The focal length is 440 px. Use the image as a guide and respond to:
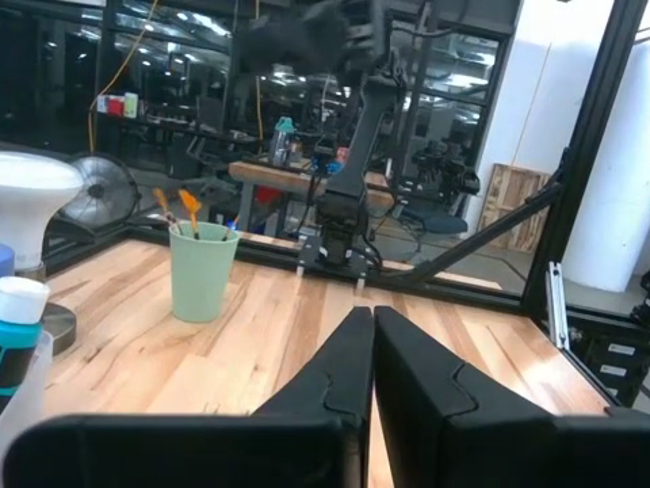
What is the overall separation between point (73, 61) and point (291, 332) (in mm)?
4347

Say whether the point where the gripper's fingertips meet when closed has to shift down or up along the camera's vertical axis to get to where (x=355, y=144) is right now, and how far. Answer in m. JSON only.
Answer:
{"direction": "up", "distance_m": 0.193}

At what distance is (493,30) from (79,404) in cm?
484.4

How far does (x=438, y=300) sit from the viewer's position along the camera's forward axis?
30.12 inches

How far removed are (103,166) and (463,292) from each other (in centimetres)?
289.0

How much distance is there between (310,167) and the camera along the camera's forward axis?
2.212 m

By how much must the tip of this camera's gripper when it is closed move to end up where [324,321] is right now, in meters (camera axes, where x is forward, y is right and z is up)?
(0.488, -0.014, -0.086)

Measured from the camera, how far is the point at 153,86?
13.035 ft

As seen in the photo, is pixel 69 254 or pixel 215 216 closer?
pixel 69 254

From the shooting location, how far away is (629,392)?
766mm

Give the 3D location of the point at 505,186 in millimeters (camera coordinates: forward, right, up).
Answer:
(4545, 1897, 603)

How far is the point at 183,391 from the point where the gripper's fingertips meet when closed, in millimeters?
346

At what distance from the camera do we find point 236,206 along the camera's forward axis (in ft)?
8.529

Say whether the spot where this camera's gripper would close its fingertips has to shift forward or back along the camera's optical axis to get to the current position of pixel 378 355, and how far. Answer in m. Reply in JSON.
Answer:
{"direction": "back", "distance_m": 0.022}

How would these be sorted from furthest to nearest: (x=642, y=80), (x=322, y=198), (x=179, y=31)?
(x=179, y=31) → (x=642, y=80) → (x=322, y=198)

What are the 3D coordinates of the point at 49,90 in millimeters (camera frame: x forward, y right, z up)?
(3942, -2442, 1362)

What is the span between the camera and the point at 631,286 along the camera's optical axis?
3850 millimetres

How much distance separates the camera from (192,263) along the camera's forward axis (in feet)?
1.641

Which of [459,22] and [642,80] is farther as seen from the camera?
[459,22]

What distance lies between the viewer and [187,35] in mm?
3901

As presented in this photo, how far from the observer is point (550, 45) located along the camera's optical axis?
414.0cm

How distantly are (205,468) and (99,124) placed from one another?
4.434m

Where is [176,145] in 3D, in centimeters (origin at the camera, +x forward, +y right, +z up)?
(382.5, -127.7, 84.6)

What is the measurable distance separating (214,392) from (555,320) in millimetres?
547

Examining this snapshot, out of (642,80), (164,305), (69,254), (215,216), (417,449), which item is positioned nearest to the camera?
(417,449)

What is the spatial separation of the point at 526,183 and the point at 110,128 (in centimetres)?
401.7

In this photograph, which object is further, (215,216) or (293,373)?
(215,216)
